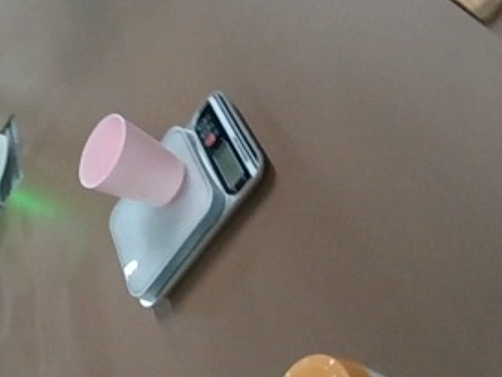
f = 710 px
In the real world, the longest dimension of the pink cup @ (x=127, y=161) is about 101 mm.
Edge to edge, the pink cup @ (x=127, y=161) spans 67 mm.
Measured from the camera, the scale @ (x=160, y=242) is 713 mm away.
The pink cup @ (x=127, y=161) sits 667 mm from the camera.
Measured point to point, the scale @ (x=160, y=242) and the pink cup @ (x=127, y=161) are 92 mm apart.
